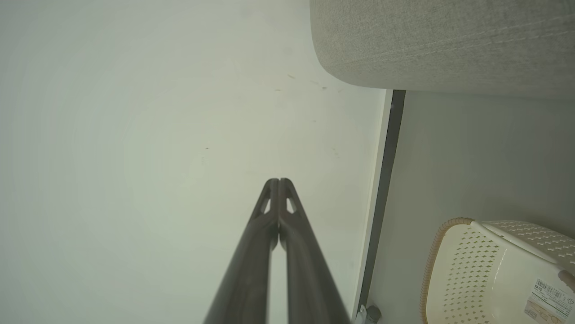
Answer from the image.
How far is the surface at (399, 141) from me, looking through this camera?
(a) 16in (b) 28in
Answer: b
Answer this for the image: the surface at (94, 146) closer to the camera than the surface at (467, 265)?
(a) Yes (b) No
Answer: b
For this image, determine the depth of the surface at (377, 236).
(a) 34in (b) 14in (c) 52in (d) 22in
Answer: a
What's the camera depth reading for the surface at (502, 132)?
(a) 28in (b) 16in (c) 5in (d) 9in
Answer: b
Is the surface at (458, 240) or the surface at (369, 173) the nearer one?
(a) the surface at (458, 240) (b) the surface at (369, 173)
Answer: a
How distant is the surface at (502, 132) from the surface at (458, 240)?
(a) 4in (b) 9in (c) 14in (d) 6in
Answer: b
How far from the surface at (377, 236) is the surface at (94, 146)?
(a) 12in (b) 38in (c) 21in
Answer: b
